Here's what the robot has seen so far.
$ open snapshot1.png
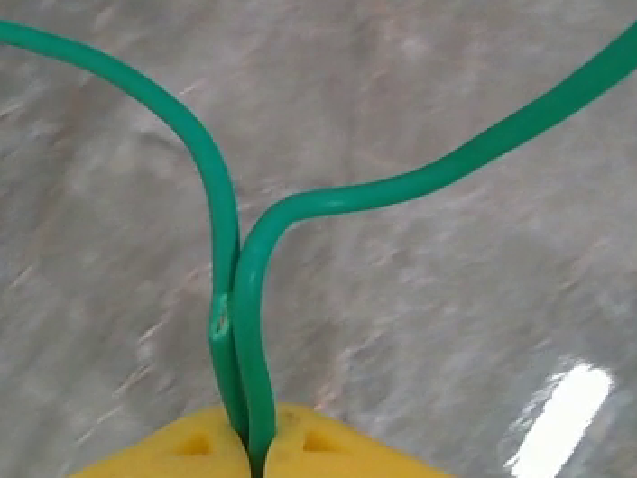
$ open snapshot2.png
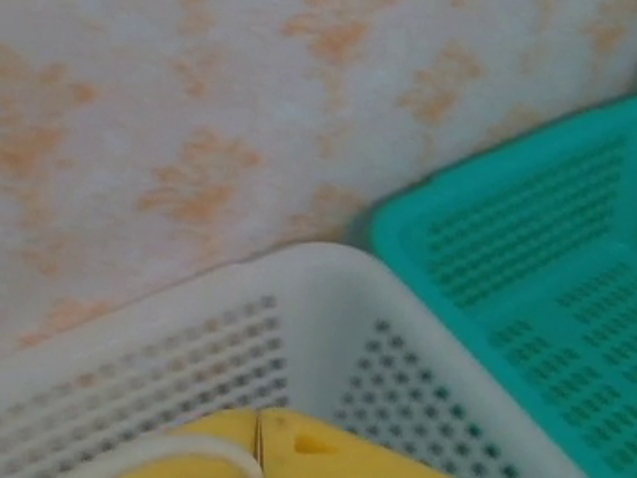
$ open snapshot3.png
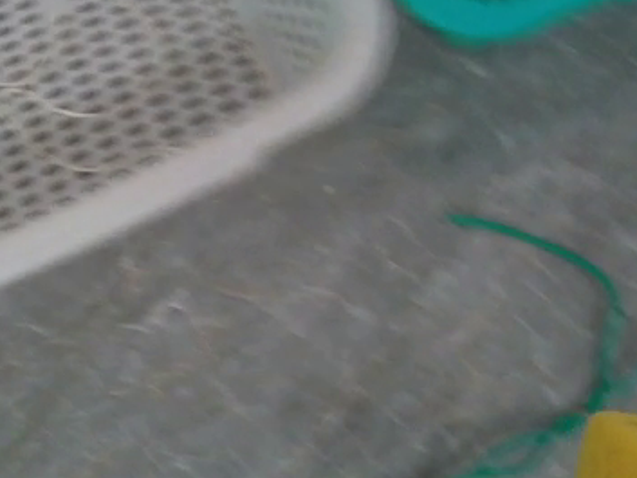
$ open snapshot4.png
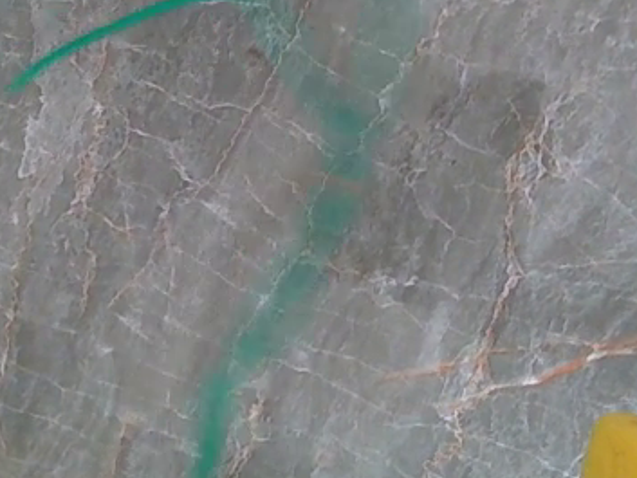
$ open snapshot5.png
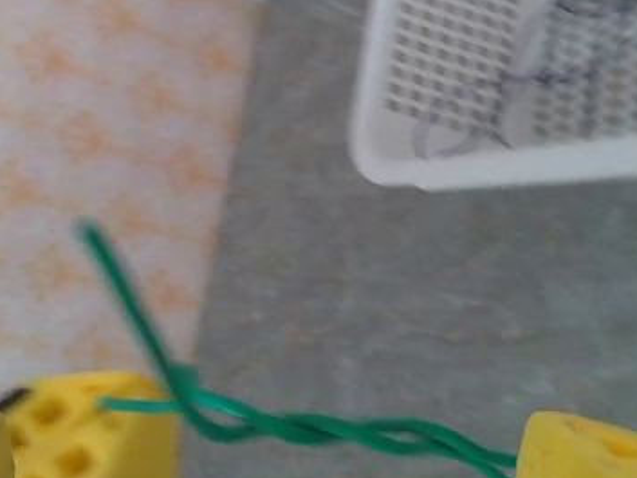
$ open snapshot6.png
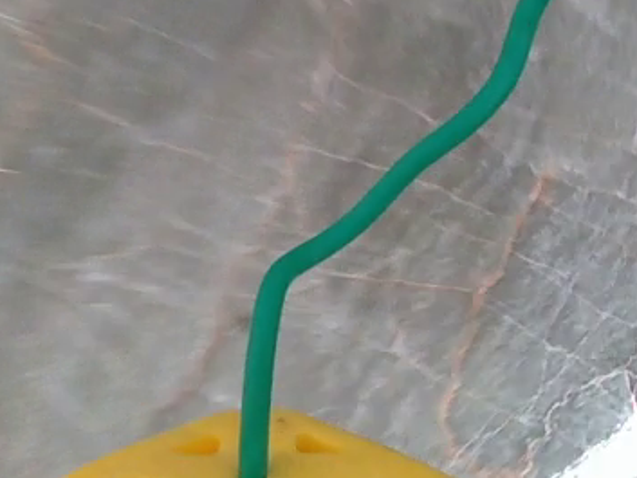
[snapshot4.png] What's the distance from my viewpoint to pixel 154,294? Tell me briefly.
21.7 centimetres, roughly.

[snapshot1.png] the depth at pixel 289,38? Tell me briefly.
Maybe 15.2 centimetres.

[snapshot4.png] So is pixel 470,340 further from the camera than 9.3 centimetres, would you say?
yes

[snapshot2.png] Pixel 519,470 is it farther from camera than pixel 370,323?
no

